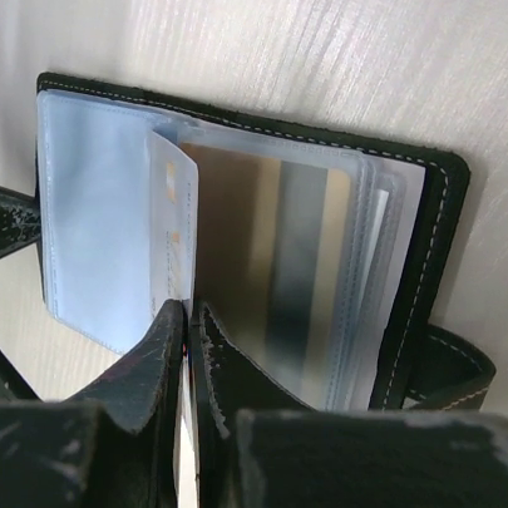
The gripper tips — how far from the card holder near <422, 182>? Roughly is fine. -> 0.07 meters, roughly.
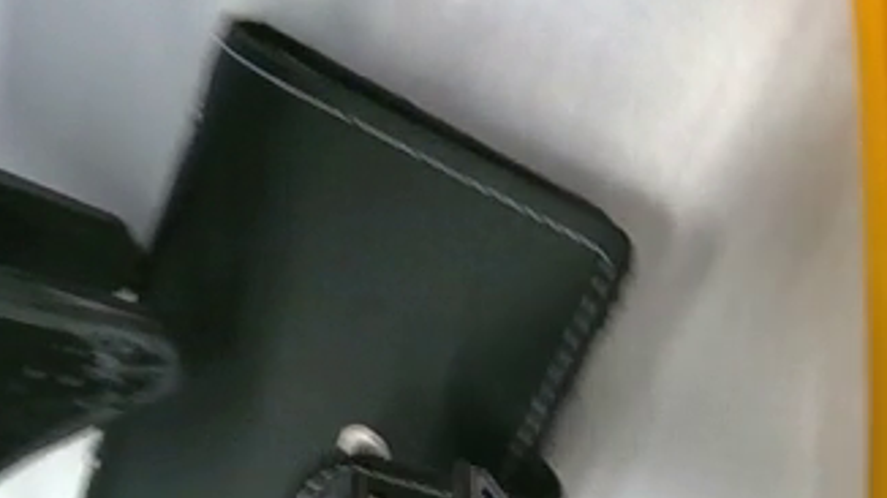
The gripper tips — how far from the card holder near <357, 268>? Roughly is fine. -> 0.04 meters, roughly.
